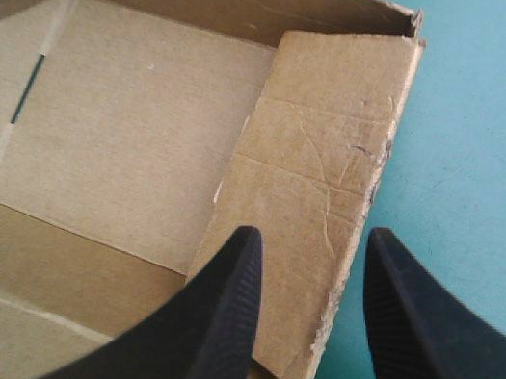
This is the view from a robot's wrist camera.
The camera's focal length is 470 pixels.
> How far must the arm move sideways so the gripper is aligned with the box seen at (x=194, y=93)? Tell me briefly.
84 mm left, approximately.
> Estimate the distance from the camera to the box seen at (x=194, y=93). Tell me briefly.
Somewhere near 345 mm.
